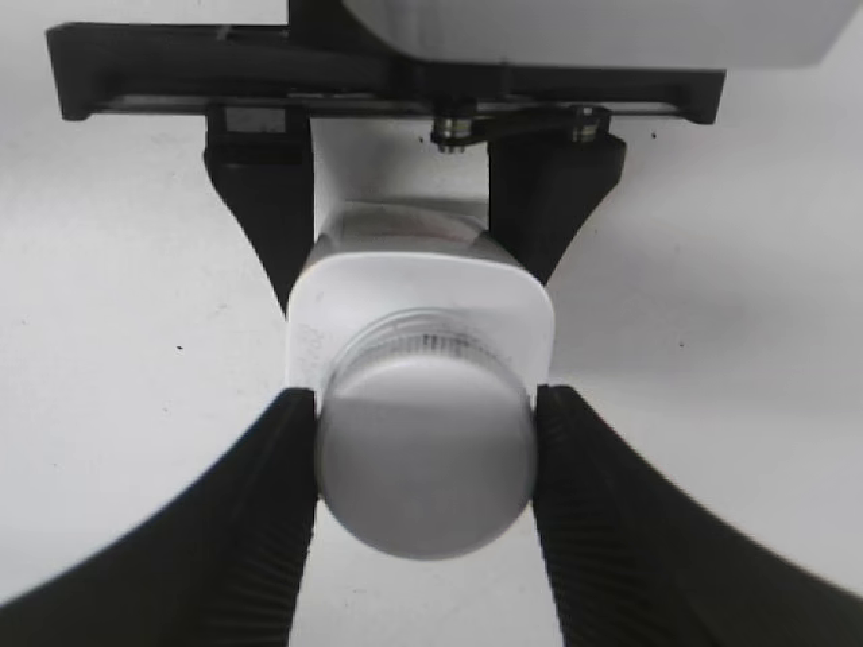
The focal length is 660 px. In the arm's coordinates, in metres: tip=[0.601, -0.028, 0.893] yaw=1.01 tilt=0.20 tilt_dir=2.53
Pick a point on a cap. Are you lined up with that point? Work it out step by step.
Cap: at (425, 473)
Going straight down, the gripper lands at: (428, 437)
Offset right in the picture ≈ -0.001 m
Offset up in the picture ≈ -0.003 m
Picture right, in the arm's axes = (cos(yaw), sin(yaw)) = (cos(1.01), sin(1.01)) = (0.532, 0.847)
Picture up, in the arm's axes = (-sin(yaw), cos(yaw)) = (-0.847, 0.532)
Move = offset right * picture right + offset up * picture up = -0.001 * (0.532, 0.847) + (-0.003) * (-0.847, 0.532) = (0.002, -0.002) m
Target = tip + move = (0.601, -0.028) + (0.002, -0.002) = (0.603, -0.030) m
Distance to move = sqrt(0.002^2 + (-0.002)^2) = 0.003 m
Lined up (within 0.02 m)? 0.003 < 0.02, so yes
